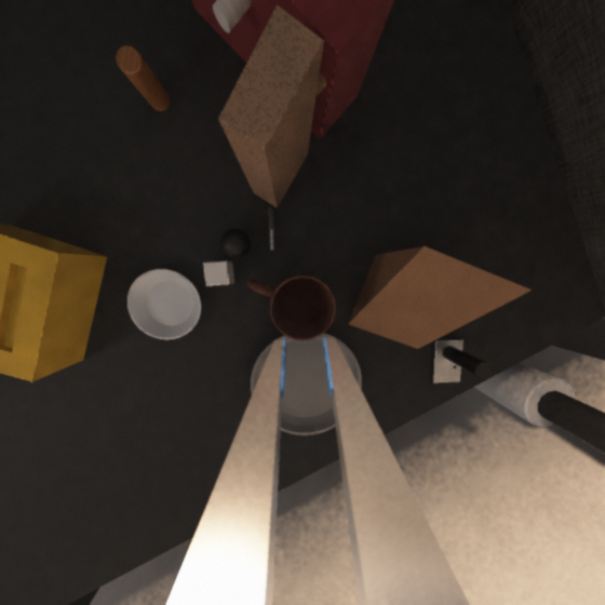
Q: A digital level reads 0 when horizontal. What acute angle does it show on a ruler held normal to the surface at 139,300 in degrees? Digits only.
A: 46
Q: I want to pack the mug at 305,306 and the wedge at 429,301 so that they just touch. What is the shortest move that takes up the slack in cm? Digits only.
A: 4.8
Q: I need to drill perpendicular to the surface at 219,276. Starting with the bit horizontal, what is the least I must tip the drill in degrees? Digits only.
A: 90
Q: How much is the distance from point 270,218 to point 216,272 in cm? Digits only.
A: 10.7
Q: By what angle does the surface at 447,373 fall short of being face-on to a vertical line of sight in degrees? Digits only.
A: 1
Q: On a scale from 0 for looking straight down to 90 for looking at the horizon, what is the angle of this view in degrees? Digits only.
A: 9
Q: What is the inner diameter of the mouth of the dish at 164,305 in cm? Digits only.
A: 9.6
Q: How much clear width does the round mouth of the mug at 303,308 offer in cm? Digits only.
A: 7.5
